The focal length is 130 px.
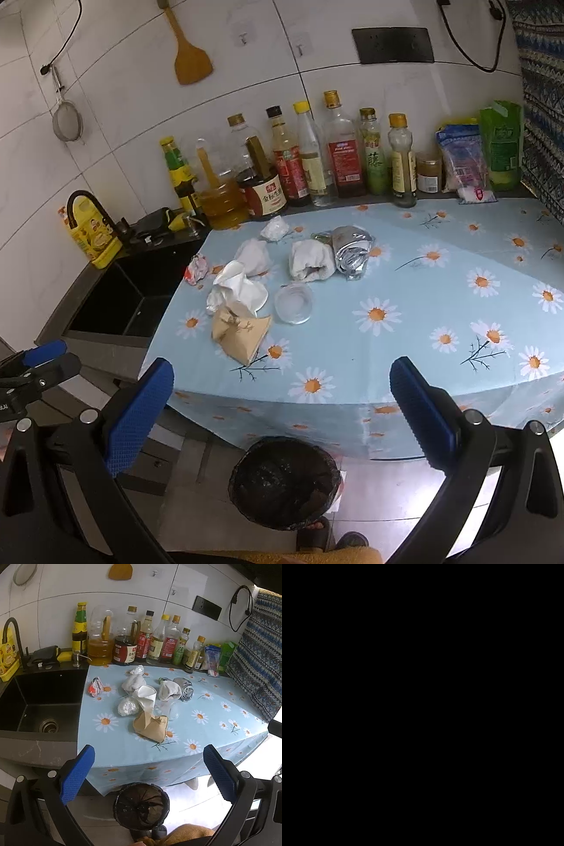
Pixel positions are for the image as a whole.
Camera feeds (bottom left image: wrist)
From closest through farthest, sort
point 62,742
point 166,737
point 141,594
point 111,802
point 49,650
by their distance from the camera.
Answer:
point 62,742, point 166,737, point 141,594, point 49,650, point 111,802

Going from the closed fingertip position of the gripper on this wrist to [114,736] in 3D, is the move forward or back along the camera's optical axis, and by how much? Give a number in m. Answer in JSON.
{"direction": "forward", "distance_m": 0.193}

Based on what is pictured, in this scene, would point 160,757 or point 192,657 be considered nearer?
point 160,757

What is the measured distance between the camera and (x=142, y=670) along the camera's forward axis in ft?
1.671

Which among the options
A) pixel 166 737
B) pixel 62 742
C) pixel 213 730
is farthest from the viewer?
pixel 213 730

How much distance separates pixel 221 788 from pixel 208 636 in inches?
30.77

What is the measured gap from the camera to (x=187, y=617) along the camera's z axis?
53.2cm

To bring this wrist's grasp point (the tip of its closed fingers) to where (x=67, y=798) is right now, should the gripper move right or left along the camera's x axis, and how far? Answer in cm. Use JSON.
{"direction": "left", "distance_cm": 5.5}

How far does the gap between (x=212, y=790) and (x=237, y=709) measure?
0.995 m

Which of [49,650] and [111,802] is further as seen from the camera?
[111,802]

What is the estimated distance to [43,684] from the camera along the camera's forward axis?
49.5cm

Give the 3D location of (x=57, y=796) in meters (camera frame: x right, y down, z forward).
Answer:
(-0.046, 0.048, 0.049)

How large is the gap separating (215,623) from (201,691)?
0.421 meters

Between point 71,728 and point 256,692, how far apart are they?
3.292 feet

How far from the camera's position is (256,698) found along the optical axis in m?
0.567

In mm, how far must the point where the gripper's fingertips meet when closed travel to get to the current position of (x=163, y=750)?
208

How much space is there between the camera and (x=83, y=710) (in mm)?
359

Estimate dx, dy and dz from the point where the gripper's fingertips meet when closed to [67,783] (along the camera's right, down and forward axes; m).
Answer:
(-0.055, 0.008, -0.067)

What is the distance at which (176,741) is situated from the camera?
343 millimetres

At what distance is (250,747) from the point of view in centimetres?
54.3

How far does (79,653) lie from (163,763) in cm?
50.7

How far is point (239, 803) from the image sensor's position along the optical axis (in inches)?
1.50

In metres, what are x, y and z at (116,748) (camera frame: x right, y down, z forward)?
(-0.059, 0.102, 0.301)

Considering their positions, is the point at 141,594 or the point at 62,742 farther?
the point at 141,594

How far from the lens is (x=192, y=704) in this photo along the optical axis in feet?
1.529

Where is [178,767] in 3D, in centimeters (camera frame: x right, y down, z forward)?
(12.1, 20.2, 38.7)

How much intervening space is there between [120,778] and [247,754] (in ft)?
2.378
